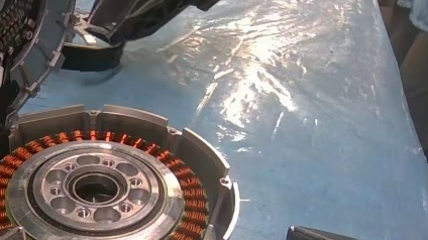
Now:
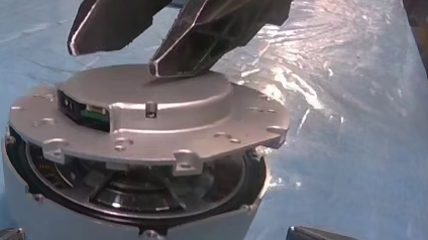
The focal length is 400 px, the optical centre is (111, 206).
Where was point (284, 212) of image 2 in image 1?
[259, 229]
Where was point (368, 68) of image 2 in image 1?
[341, 63]
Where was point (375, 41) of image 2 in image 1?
[347, 34]
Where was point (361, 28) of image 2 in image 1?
[333, 19]
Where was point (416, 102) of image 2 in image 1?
[389, 98]
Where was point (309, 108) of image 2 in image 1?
[283, 110]
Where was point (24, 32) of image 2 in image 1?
out of view
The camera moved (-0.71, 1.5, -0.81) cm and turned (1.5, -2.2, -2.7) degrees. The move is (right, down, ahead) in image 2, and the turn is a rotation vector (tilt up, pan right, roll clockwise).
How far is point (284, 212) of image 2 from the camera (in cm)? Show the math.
Match in image 1: (259, 229)
Lens distortion: small
With the camera's turn undone = (259, 229) rotated by (-1.5, 2.2, 2.7) degrees = (276, 247)
Disparity in y = 247 − 212 = 35 px
Pixels from centre = 247 − 206 = 41 px
Depth = (focal length × move down − pixels from centre × move ahead) / disparity = (400 × 1.5 − 41 × (-0.81)) / 35 = (600 − (-33.21)) / 35 = 633.21 / 35 = 18.1 cm
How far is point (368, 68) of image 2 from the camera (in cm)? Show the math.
Match in image 1: (341, 63)
Lens distortion: too large to triangulate
Estimated depth ≈ 33.2 cm
